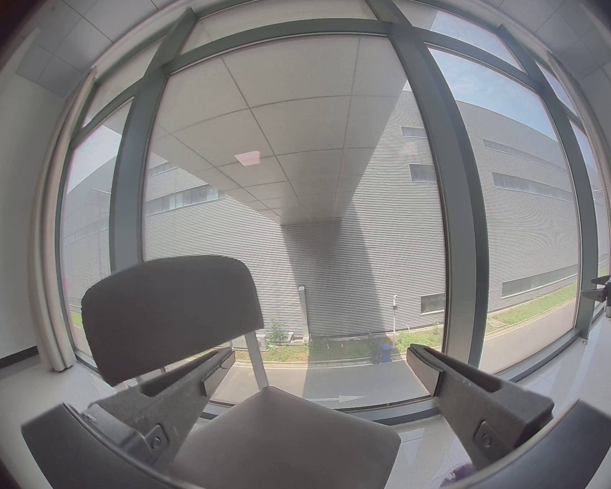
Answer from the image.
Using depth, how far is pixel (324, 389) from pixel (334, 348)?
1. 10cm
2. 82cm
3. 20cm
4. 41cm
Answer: 3.
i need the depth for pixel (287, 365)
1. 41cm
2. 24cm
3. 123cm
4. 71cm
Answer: 4.
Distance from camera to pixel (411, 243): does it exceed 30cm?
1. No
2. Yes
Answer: 2.
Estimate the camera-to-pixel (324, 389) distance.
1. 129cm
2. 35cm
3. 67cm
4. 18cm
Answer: 3.
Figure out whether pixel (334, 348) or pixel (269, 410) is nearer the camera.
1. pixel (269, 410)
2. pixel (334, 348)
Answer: 1.
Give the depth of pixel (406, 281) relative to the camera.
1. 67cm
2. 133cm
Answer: 1.
